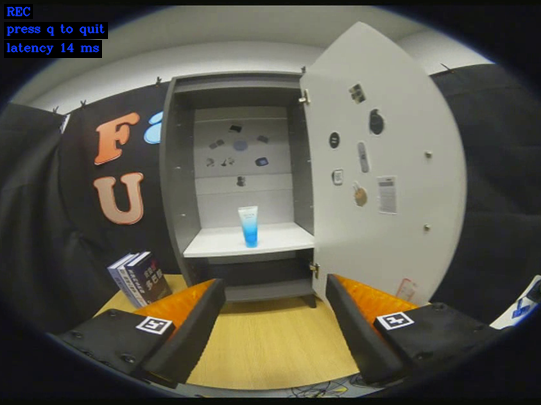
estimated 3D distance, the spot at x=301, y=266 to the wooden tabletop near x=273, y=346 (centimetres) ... 41.6
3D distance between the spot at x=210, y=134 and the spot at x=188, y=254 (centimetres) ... 53.4
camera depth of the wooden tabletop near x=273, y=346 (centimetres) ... 45.2
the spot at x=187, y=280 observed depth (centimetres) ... 49.7
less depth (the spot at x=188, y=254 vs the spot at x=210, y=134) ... spot at x=188, y=254
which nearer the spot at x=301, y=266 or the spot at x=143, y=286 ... spot at x=143, y=286
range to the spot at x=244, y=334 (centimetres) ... 50.9
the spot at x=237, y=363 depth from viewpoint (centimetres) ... 37.9
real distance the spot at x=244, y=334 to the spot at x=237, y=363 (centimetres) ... 13.2
